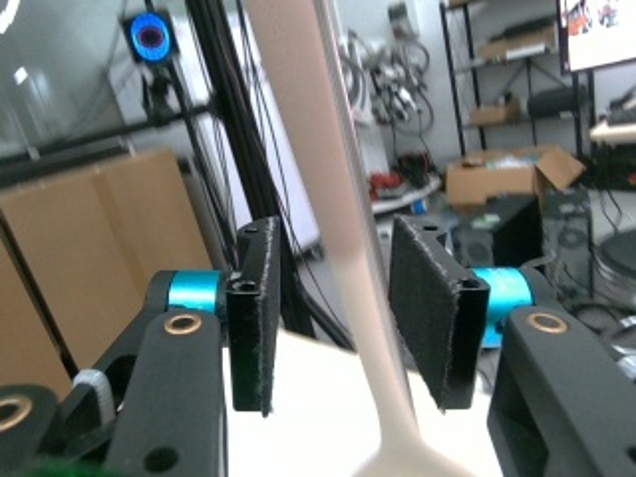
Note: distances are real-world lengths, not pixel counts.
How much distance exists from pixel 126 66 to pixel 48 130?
559mm

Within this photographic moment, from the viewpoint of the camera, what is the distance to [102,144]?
112.3 centimetres

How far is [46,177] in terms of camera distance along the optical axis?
1734 millimetres

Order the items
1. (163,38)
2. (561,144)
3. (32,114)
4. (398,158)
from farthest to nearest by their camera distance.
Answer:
(398,158) > (561,144) > (32,114) > (163,38)

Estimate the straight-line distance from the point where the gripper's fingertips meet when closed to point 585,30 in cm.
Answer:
161.9

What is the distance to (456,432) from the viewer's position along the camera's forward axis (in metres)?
0.410

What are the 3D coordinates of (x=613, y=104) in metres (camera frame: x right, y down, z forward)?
(1.537, -0.701, 2.335)

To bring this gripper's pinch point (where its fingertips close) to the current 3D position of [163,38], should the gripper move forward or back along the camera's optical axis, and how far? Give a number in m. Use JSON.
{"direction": "forward", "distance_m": 1.000}

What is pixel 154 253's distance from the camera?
6.347 ft

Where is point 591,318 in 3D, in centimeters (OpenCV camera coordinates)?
(89.6, 26.5, 146.8)

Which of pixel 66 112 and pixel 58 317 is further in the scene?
pixel 66 112

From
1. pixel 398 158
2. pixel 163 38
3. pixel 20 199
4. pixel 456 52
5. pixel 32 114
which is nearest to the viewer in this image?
pixel 163 38

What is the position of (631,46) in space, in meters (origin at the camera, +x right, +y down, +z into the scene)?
(0.912, -0.561, 1.310)

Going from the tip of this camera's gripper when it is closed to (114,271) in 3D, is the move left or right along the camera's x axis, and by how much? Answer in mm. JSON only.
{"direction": "left", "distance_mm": 887}

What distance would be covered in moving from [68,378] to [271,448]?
1.676 meters

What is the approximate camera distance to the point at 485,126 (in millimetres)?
2902

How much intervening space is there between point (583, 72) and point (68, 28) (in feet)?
8.080

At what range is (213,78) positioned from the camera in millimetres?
1326

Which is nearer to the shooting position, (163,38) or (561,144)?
(163,38)

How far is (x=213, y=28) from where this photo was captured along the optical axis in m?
1.262

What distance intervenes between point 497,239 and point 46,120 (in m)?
2.293

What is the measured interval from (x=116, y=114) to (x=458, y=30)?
87.89 inches

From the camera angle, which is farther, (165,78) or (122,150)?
(122,150)

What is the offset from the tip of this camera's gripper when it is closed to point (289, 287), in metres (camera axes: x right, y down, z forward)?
(-0.106, 0.165, 1.410)

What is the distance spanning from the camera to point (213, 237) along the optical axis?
2208 millimetres

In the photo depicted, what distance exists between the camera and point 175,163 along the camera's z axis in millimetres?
1999

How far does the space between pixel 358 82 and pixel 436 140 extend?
0.781 m
